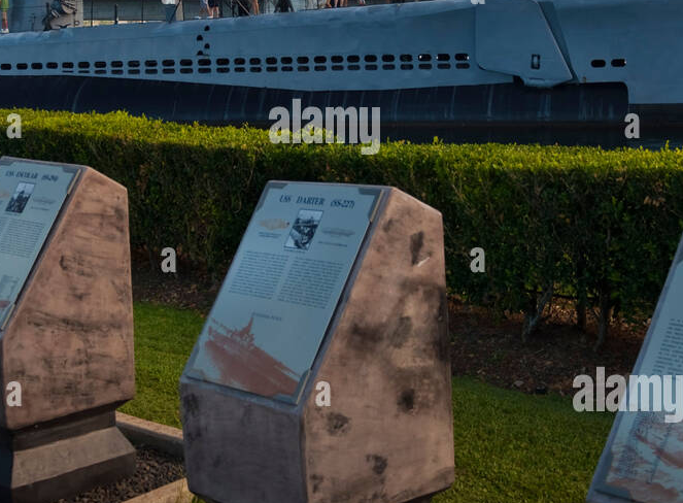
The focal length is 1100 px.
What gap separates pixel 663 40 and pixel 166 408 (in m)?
20.6

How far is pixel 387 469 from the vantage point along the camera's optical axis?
4.50 metres

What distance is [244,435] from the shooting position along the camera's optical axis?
4459 mm

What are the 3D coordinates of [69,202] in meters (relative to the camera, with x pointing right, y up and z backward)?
(-1.43, 0.26, -5.76)

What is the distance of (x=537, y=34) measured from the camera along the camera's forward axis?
26.4m

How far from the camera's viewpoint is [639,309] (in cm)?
814

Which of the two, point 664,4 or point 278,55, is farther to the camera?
point 278,55

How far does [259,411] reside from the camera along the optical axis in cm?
437

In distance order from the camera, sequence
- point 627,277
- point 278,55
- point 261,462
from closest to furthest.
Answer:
point 261,462 < point 627,277 < point 278,55

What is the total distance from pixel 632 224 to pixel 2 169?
437 centimetres

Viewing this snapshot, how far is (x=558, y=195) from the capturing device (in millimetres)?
8228

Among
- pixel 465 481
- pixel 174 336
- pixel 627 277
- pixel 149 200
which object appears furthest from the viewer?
pixel 149 200

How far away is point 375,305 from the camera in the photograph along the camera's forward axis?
4427 millimetres

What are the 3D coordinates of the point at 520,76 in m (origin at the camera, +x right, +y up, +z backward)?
(4.36, 4.25, -26.62)

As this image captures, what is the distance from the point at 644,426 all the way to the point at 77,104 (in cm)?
2866

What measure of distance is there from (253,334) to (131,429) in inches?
89.6

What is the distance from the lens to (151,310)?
10.4 metres

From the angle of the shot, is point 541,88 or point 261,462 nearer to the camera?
point 261,462

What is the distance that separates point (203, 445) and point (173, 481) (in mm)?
1350

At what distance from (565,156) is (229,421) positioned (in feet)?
16.2

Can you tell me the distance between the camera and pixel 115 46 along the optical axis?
3166 cm

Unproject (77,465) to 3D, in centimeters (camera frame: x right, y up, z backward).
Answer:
(-139, -112, -587)

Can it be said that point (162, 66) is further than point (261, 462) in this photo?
Yes
